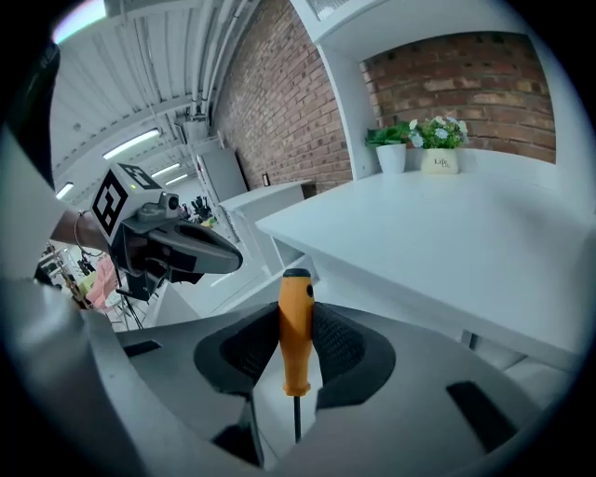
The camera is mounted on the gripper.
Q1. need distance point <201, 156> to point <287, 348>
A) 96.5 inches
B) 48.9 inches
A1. A

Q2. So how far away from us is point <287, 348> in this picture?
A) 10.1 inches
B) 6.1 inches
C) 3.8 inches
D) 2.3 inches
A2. C

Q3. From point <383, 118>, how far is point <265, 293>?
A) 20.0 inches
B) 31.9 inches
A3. B

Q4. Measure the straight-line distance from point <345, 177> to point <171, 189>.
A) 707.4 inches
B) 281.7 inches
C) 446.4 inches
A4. B

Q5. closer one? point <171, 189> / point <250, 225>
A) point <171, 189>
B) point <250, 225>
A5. B

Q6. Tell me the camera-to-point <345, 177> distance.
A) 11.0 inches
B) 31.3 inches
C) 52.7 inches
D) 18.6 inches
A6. B

